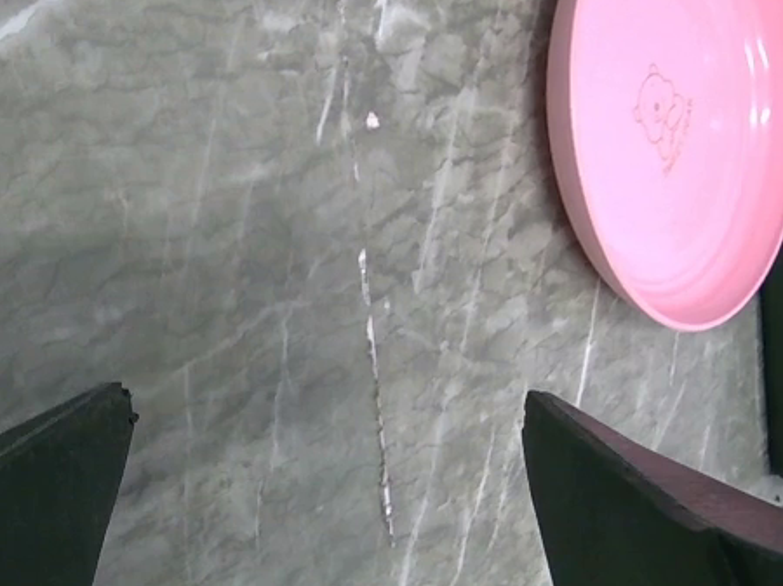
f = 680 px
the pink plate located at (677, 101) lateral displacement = 6.2 in to the right.
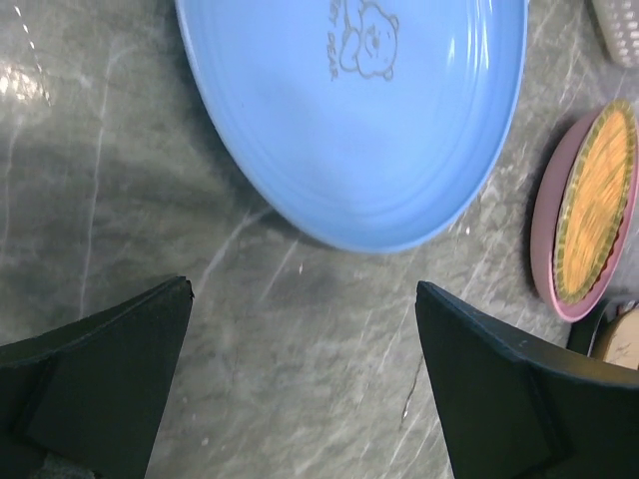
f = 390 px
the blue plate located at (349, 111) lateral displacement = 0.8 in to the right.
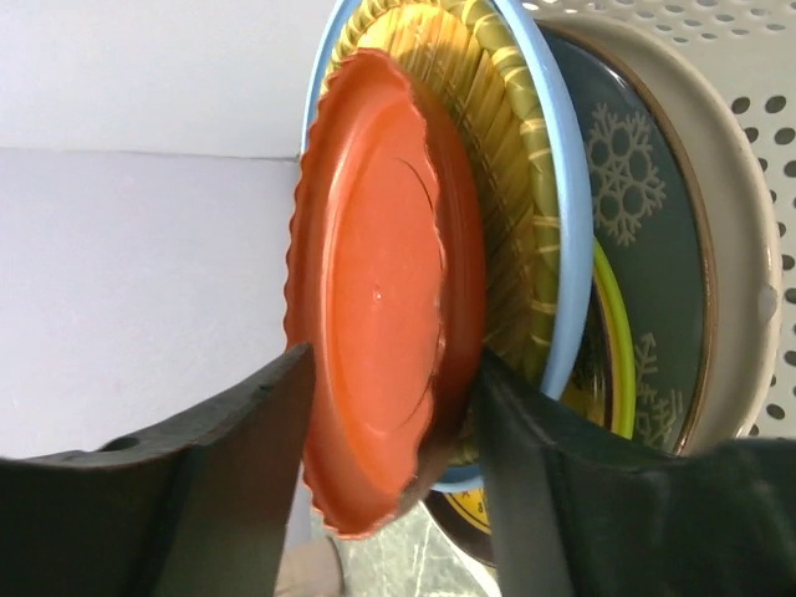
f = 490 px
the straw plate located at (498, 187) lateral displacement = 1.1 in to the right.
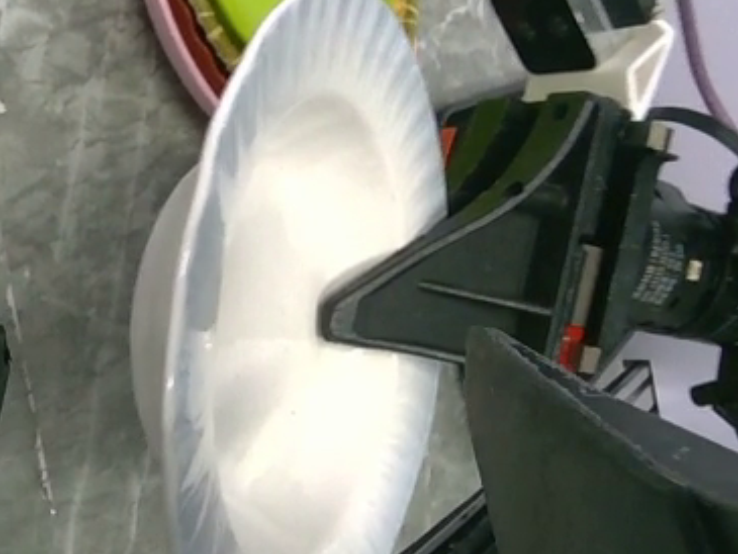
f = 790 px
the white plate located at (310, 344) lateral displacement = 0.8 in to the right.
